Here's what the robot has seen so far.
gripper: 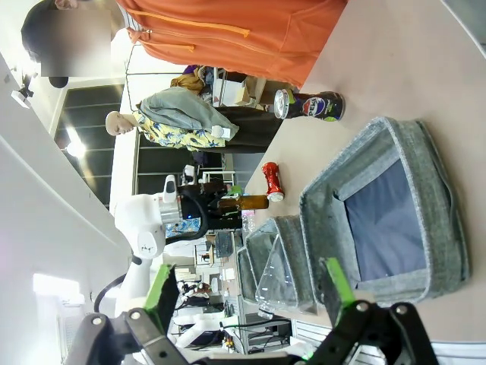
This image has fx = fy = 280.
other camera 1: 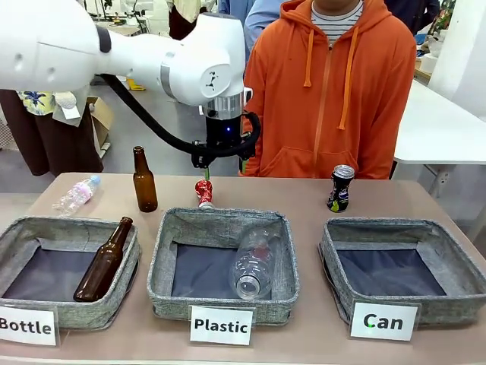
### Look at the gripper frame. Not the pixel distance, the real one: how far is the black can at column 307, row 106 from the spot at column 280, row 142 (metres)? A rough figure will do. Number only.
0.4

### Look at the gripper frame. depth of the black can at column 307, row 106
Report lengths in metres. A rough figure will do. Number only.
0.5

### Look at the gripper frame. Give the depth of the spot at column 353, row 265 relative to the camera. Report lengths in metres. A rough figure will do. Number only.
0.5

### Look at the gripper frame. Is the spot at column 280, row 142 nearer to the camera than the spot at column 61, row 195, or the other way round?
spot at column 280, row 142

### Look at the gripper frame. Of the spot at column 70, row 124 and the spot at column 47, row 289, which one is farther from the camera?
spot at column 70, row 124

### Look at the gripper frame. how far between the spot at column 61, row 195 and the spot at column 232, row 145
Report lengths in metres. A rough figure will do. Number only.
2.5

